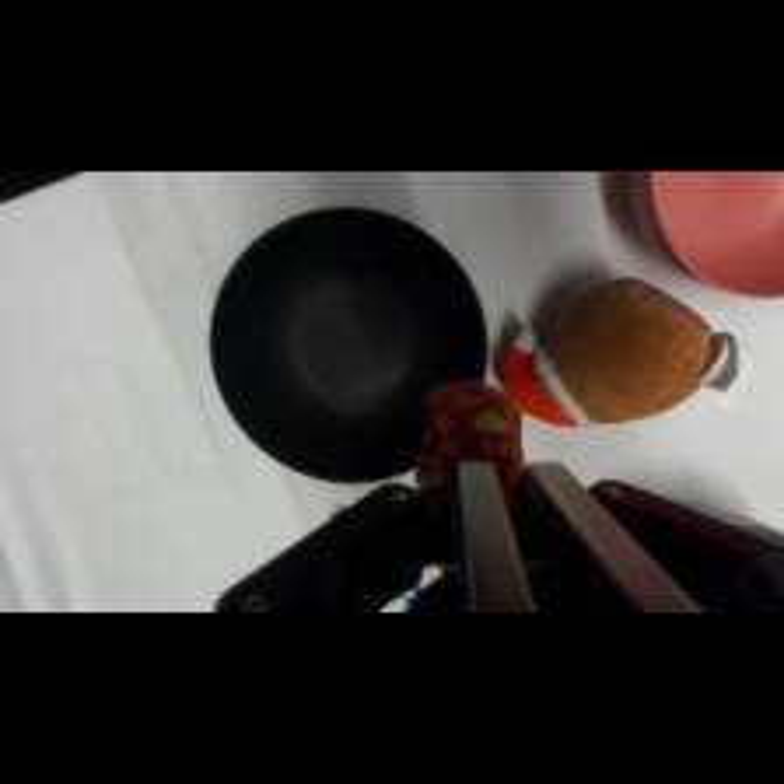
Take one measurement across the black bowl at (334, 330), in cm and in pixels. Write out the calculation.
Real size: about 17.1 cm
Edges: (259, 446), (428, 235)
Apparent size = sqrt((428 - 259)^2 + (446 - 235)^2) = 270 px
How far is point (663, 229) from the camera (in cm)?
24.9
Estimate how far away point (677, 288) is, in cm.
31.8
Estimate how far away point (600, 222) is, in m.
0.307
